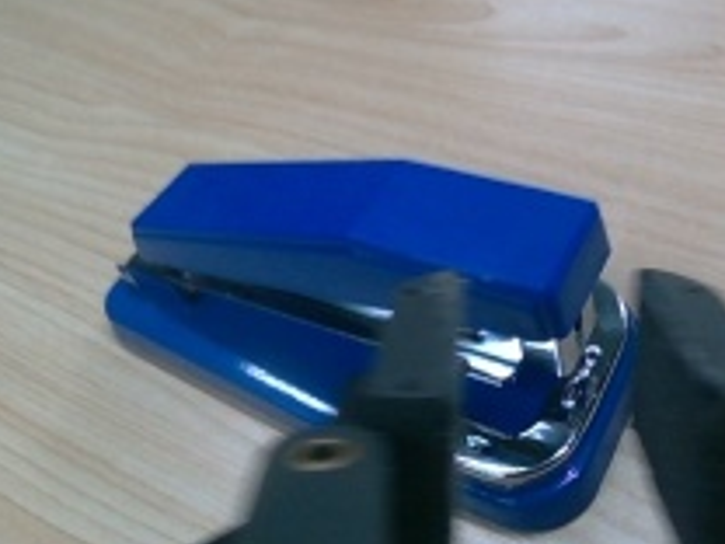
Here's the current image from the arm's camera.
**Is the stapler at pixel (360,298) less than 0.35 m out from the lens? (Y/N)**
Y

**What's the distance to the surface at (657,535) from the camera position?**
about 13.9 cm

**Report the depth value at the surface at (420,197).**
about 13.9 cm

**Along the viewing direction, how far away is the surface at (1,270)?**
about 24.7 cm

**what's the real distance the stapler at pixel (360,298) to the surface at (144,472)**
about 7.3 cm

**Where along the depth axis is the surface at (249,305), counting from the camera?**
about 18.8 cm

